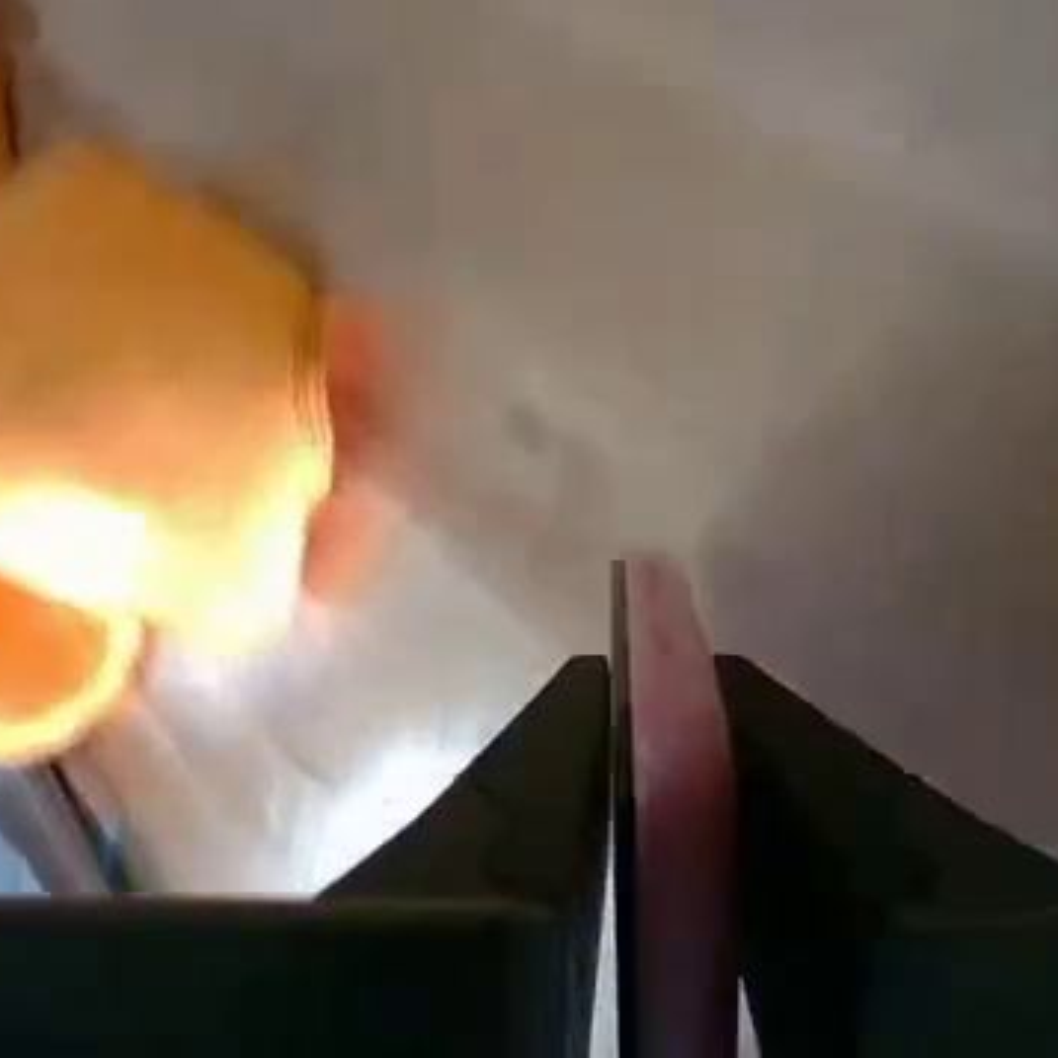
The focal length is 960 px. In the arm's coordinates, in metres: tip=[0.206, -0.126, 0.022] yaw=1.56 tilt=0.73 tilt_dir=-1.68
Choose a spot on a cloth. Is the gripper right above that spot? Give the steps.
Cloth: pixel (69, 407)
Spot straight below the gripper: (813, 618)
Offset right in the image ≈ -0.132 m
Offset up in the image ≈ 0.021 m
Image right, in the arm's axes = (cos(yaw), sin(yaw)) = (cos(1.56), sin(1.56)) = (0.011, 1.000)
Image up, in the arm's axes = (-sin(yaw), cos(yaw)) = (-1.000, 0.011)
Move = offset right · image right + offset up · image up = -0.132 · (0.011, 1.000) + 0.021 · (-1.000, 0.011) = (-0.022, -0.132) m
New position = tip + move = (0.206, -0.126) + (-0.022, -0.132) = (0.184, -0.258) m
Distance to move = √((-0.022)² + (-0.132)²) = 0.134 m
Lined up (within 0.02 m)? 0.134 ≥ 0.02, so no
